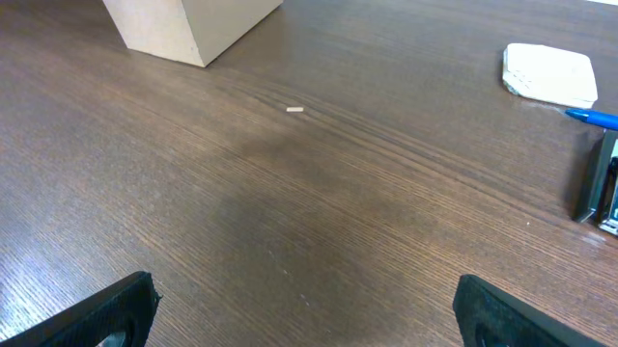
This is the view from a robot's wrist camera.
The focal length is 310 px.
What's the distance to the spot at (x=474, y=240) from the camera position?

22 cm

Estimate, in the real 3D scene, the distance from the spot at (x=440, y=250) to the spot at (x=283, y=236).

11 cm

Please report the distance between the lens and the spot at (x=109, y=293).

8 cm

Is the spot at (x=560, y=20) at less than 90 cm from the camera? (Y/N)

Y

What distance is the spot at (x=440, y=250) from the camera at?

22 cm

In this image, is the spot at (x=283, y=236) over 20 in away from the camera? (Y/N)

N

